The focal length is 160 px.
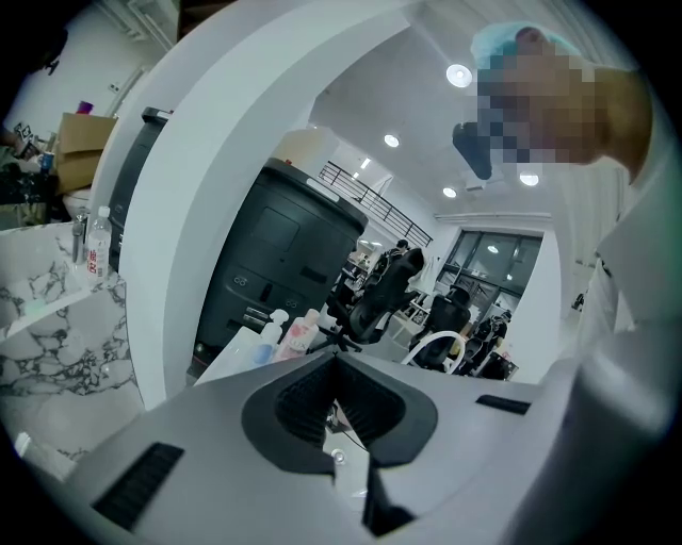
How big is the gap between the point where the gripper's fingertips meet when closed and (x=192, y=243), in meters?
0.43

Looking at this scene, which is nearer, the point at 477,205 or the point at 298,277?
the point at 298,277

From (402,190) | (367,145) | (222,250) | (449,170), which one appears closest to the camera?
(222,250)

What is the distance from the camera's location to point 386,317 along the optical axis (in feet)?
3.84

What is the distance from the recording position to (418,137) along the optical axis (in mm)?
3785

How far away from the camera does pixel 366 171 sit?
5537mm

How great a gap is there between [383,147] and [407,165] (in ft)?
3.67

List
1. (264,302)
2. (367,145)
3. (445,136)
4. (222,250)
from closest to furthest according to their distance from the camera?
1. (222,250)
2. (264,302)
3. (445,136)
4. (367,145)

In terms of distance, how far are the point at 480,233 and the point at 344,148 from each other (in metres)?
6.19

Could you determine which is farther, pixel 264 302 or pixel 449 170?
pixel 449 170

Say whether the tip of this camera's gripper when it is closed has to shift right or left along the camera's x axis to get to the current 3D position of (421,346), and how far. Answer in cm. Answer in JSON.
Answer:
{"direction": "right", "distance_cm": 22.2}

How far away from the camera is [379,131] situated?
4.19 m

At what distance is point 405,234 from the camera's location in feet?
20.58

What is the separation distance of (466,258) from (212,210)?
7.25m

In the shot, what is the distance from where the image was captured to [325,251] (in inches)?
25.52

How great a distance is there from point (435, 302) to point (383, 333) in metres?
0.73

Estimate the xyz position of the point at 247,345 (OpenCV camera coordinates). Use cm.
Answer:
(-25.4, 20.5, 39.0)

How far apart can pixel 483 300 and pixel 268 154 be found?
6116 millimetres

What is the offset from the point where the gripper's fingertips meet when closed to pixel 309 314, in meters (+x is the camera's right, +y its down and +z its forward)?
(-0.077, 0.047, 0.257)

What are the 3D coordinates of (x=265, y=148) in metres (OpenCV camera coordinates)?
(-0.218, -0.369, 0.383)

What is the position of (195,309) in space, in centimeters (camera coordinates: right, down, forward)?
(-51.4, 13.3, 45.5)

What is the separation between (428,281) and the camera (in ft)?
3.11

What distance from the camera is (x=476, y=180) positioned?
381.4cm

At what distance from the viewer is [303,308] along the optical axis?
0.69 meters

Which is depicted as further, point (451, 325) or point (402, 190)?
point (402, 190)

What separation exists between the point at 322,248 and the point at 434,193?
276.69 inches

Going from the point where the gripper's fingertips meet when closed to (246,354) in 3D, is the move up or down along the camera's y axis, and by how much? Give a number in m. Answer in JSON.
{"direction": "down", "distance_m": 0.166}
